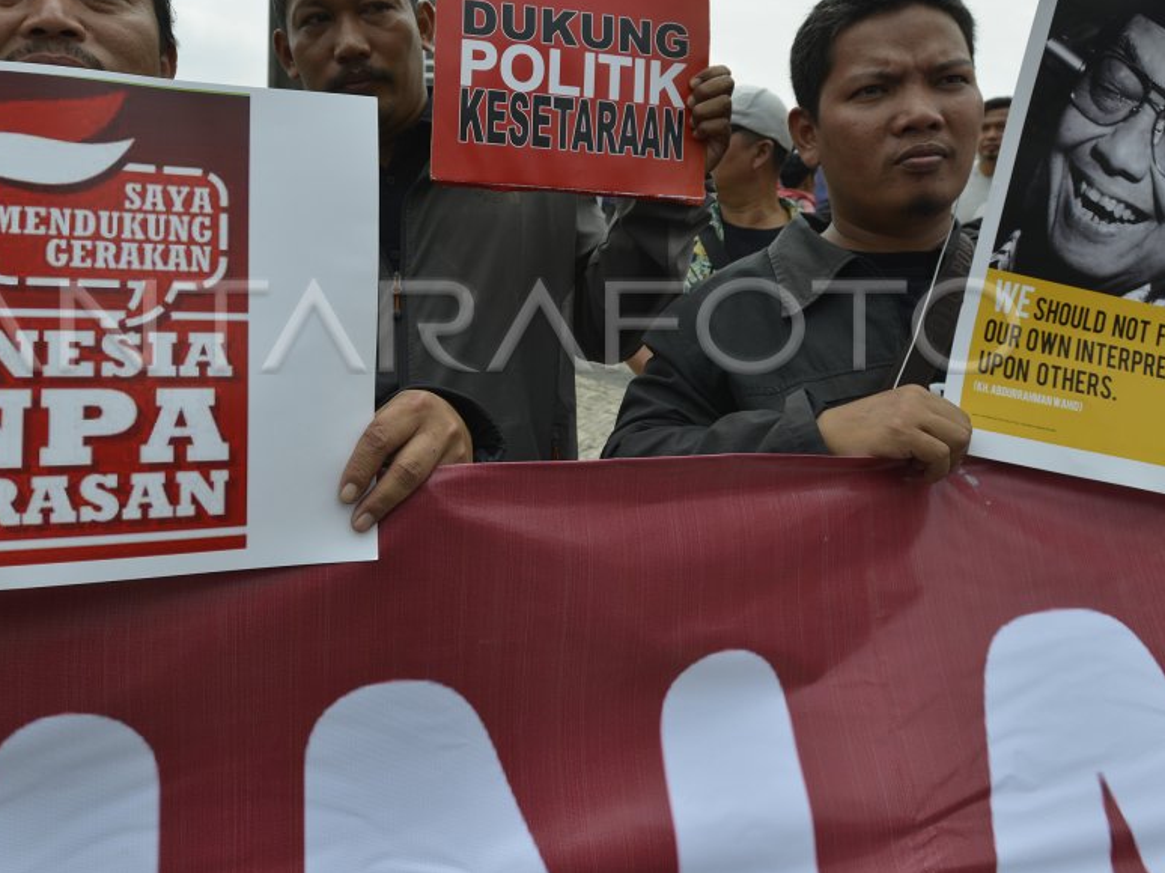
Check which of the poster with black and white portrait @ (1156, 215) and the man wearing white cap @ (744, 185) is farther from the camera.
Depth comparison of the poster with black and white portrait @ (1156, 215) and the man wearing white cap @ (744, 185): the farther is the man wearing white cap.
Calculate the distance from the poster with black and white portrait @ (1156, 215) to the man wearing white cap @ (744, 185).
The segment joining the poster with black and white portrait @ (1156, 215) and the man wearing white cap @ (744, 185) has a length of 123.6 centimeters.
